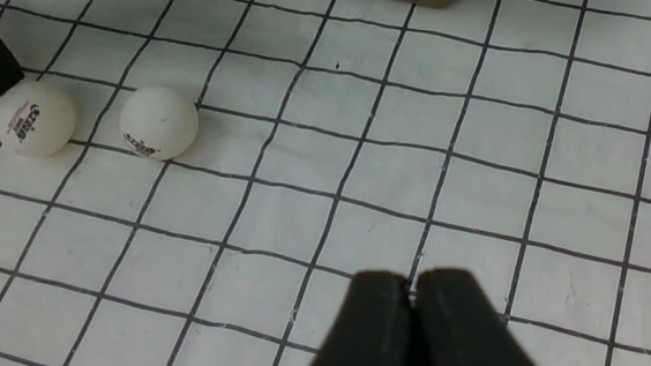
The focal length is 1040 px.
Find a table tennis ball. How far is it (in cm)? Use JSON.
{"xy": [161, 118], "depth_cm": 53.1}
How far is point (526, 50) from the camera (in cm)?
58.0
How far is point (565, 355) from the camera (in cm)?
46.7
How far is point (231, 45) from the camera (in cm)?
59.9
